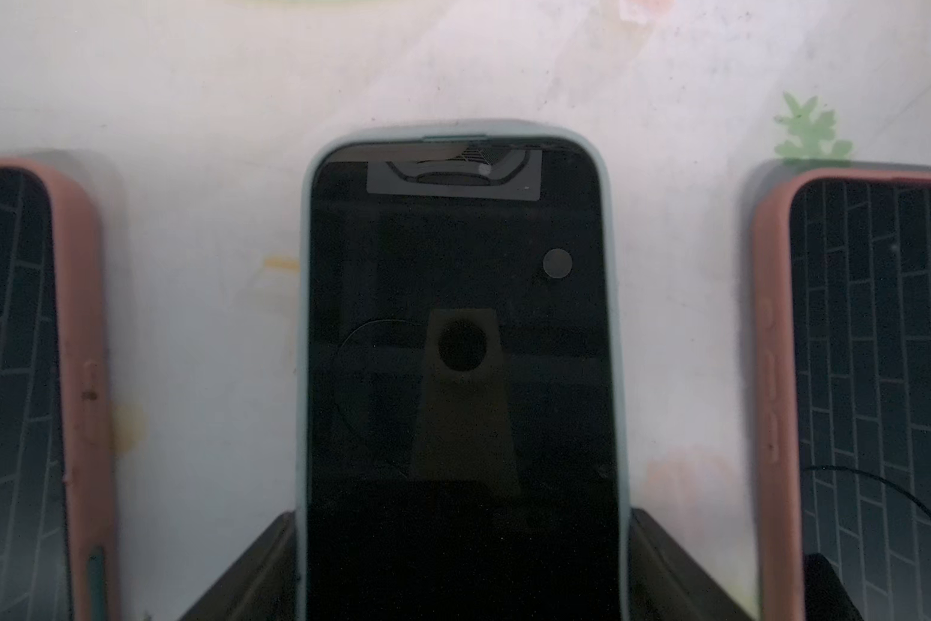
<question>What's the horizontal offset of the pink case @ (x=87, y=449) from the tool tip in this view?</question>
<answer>3.3 inches to the left</answer>
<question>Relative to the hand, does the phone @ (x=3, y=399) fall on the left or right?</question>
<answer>Left</answer>
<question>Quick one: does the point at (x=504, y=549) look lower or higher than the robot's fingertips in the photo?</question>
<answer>Lower</answer>
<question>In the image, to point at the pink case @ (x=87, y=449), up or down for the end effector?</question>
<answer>Up</answer>
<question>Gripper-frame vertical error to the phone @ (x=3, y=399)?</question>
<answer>1.1 inches up</answer>
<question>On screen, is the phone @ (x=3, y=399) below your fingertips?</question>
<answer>No</answer>
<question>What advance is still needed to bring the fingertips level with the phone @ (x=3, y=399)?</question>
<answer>Approx. 0.3 inches</answer>
